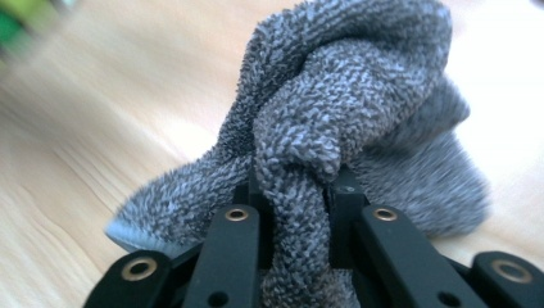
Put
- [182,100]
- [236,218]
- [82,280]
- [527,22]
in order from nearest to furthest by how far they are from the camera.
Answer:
[236,218], [82,280], [182,100], [527,22]

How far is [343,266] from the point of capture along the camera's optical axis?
0.245 feet

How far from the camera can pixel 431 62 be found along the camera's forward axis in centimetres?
8.2

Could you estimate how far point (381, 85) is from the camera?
80 millimetres

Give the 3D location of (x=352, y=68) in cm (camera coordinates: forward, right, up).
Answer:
(8.0, 2.3, 2.4)

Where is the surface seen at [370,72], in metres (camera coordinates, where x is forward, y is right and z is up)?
(0.080, 0.028, 0.023)

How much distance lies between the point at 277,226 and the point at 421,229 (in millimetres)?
70

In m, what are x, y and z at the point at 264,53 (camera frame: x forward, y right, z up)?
(0.086, -0.002, 0.031)

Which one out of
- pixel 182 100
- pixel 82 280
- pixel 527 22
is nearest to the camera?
pixel 82 280

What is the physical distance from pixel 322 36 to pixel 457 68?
0.549 feet

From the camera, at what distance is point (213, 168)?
0.106 metres

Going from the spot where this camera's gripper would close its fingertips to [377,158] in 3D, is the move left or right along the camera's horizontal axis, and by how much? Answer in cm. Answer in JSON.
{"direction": "right", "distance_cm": 3.9}

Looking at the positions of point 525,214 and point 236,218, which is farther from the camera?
point 525,214

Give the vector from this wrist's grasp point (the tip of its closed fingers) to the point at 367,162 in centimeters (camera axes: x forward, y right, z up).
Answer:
(1.1, 3.4, 0.3)

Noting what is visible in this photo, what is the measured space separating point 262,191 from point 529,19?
0.299 metres

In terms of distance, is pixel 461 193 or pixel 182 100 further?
pixel 182 100

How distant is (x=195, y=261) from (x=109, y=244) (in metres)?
0.085

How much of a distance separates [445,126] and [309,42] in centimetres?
6.9

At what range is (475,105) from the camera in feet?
0.584

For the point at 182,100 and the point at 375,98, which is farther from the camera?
the point at 182,100

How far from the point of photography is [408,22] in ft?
0.258

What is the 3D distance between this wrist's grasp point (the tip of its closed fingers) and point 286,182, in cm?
3.8

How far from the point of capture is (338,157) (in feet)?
0.244

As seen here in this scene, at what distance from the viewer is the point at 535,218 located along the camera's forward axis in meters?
0.134

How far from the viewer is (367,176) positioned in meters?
0.122

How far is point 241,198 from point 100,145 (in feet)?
0.393

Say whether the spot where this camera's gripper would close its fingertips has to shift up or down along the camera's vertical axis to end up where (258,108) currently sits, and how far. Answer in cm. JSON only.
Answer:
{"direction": "up", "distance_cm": 2.2}
